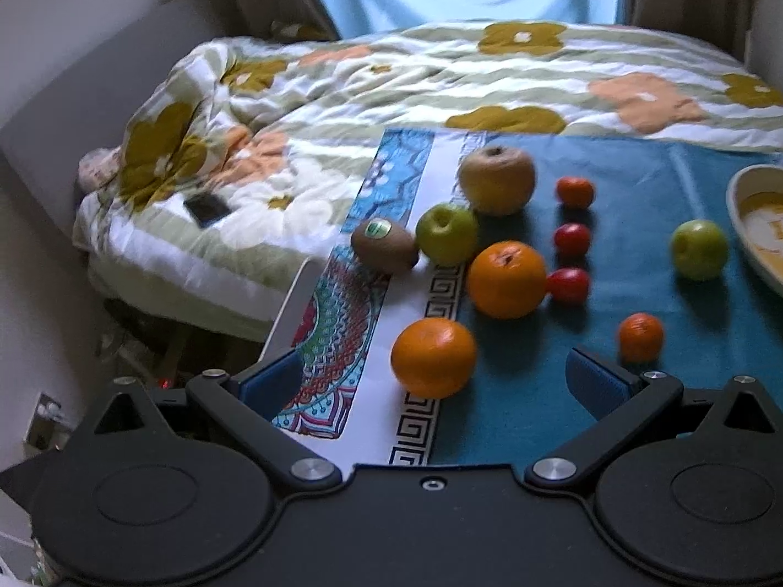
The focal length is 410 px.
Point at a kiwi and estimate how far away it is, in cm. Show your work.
Location: (384, 245)
Edges: (354, 230), (417, 262)
Apparent size = √((417 - 354)² + (262 - 230)²) = 71 px
True size ≈ 6.1 cm
Depth = focal length × true size / apparent size = 410 × 6.1 / 71 = 35.2 cm
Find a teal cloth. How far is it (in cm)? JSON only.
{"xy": [726, 327], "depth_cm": 27.2}
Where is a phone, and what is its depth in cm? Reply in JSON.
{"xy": [206, 207], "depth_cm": 79.6}
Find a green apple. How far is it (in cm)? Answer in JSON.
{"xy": [699, 245], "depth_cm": 28.3}
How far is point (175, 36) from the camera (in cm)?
112.7
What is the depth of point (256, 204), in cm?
77.5
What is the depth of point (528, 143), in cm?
46.7
